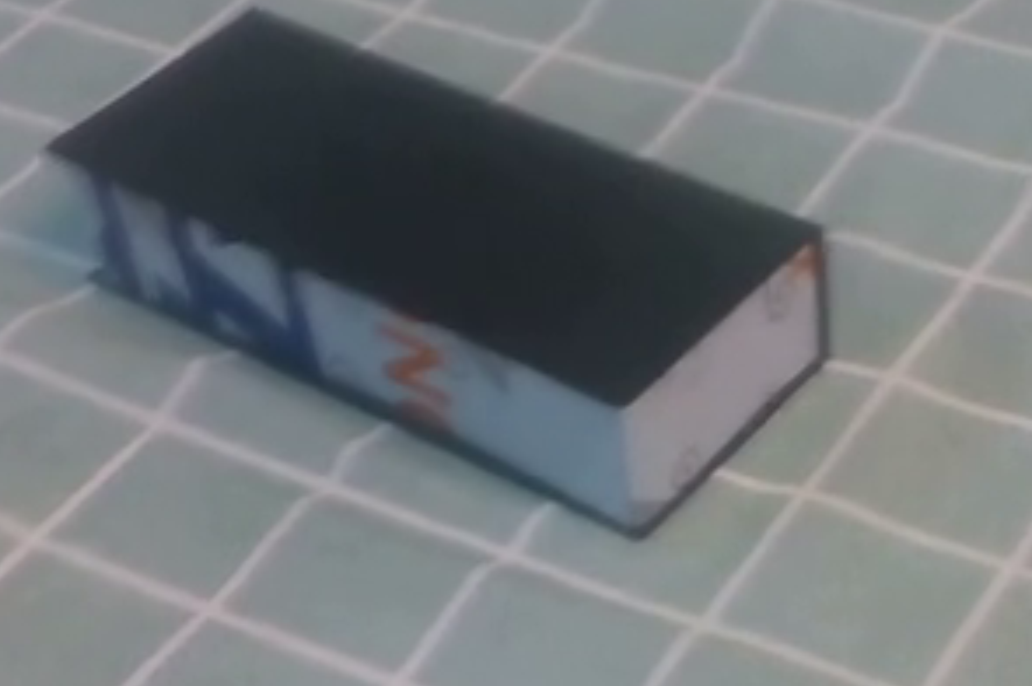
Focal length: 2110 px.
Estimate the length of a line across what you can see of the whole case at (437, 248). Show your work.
True span ≈ 8.2 cm
Edges: (363, 405), (505, 105)
Span in the image = √((505 - 363)² + (405 - 105)²) = 332 px
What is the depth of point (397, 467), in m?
0.48
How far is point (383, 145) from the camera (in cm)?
50.3
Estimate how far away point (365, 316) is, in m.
0.47
